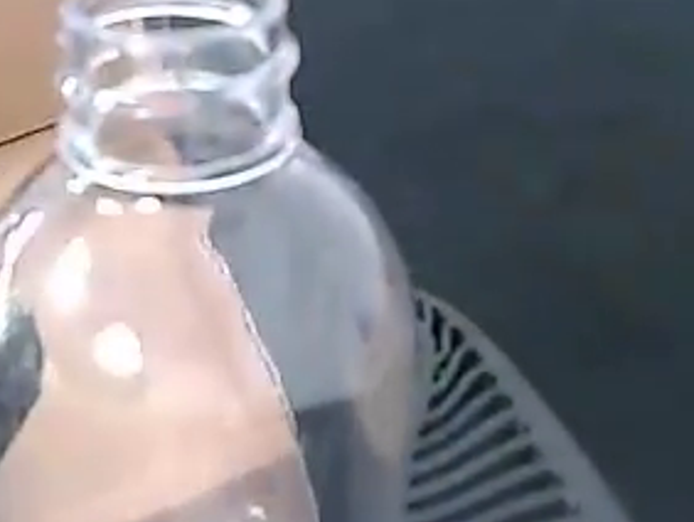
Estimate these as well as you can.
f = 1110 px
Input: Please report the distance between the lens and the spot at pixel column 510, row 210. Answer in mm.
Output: 260 mm.
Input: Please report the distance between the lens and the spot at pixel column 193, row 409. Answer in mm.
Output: 100 mm.
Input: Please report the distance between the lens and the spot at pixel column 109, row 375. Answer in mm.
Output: 100 mm.
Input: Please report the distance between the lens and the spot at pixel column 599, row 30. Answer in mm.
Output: 286 mm.
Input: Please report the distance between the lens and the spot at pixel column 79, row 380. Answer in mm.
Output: 100 mm.
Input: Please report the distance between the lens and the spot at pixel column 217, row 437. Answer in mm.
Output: 101 mm.
